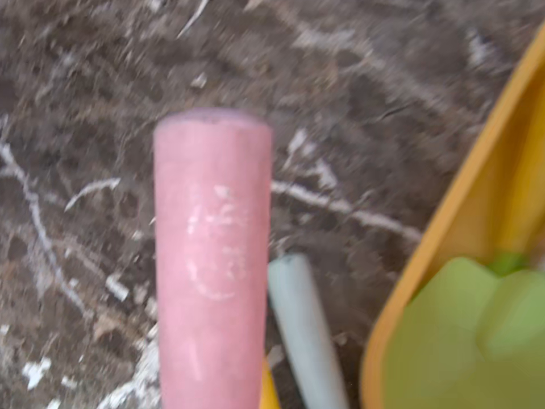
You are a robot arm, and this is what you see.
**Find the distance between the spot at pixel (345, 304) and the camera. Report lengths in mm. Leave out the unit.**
226

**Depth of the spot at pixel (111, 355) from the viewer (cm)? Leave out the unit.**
21.0

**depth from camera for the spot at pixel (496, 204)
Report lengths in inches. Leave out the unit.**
9.3

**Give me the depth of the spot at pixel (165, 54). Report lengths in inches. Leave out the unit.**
11.5

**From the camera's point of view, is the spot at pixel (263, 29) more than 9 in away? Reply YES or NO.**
YES

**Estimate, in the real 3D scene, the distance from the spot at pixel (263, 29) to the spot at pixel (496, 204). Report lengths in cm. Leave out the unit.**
18.5

